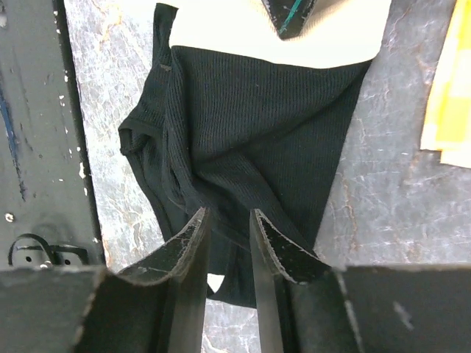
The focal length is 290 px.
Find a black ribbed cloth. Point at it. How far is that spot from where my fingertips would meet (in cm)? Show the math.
Where the fingertips would meet: at (230, 217), depth ≈ 14.9 cm
Black ribbed cloth: at (229, 134), depth ≈ 18.4 cm
Ahead = object depth − fingertip depth = 18.4 − 14.9 = 3.5 cm
Right of the fingertips ≈ -0.1 cm
Down from the fingertips ≈ -4.8 cm
Straight-line distance = √(ahead² + right² + down²) = √(3.5² + (-0.1)² + (-4.8)²) = 5.9 cm
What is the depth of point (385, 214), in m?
0.205
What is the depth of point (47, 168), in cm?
23.8
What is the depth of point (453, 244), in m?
0.203
